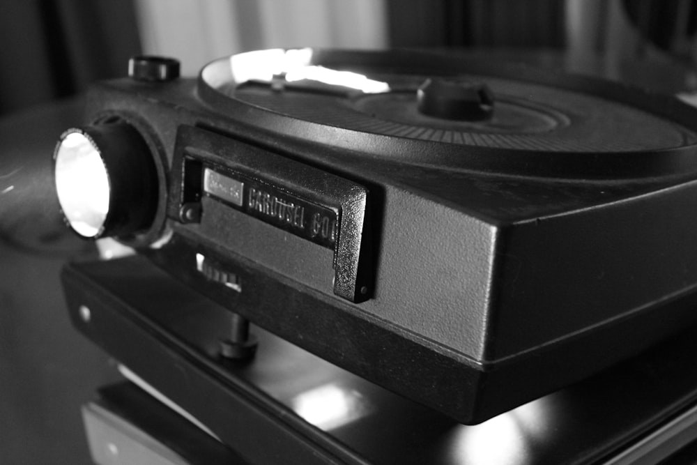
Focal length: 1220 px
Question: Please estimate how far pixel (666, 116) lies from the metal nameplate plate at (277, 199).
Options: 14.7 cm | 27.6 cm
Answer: 27.6 cm

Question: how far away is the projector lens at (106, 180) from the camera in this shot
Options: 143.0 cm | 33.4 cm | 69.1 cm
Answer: 69.1 cm

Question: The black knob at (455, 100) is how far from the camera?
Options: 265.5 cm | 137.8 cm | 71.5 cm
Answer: 71.5 cm

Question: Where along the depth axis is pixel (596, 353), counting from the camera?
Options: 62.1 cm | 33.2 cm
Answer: 62.1 cm

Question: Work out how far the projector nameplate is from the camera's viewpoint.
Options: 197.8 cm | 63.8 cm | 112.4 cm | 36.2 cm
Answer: 63.8 cm

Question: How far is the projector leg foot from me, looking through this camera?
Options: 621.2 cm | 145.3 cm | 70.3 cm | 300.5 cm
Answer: 70.3 cm

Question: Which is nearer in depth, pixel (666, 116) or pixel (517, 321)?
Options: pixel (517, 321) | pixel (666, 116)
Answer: pixel (517, 321)

